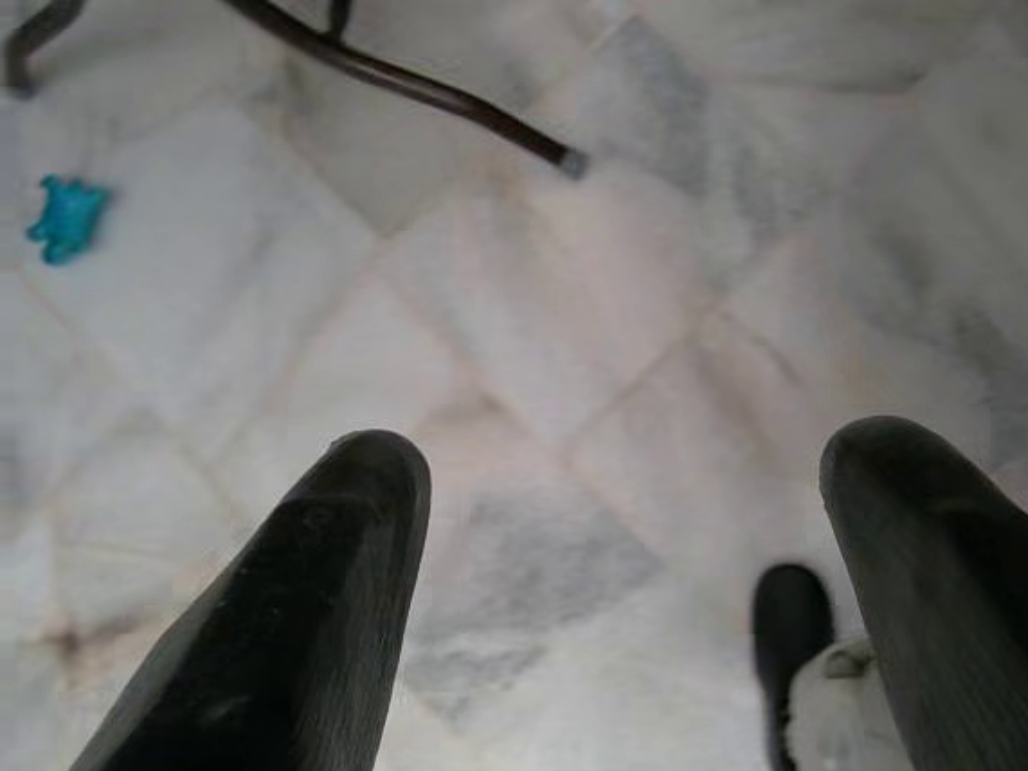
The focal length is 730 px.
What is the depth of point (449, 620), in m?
0.657
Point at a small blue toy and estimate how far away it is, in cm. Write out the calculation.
Location: (74, 206)
Edge pixels: (47, 263), (78, 179)
Span in the image = √((78 - 47)² + (263 - 179)²) = 90 px
Real span ≈ 9.6 cm
Distance from the camera = focal length · real span / span in the image = 730 · 9.6 / 90 = 77.9 cm
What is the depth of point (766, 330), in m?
0.656
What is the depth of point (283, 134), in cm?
75.6
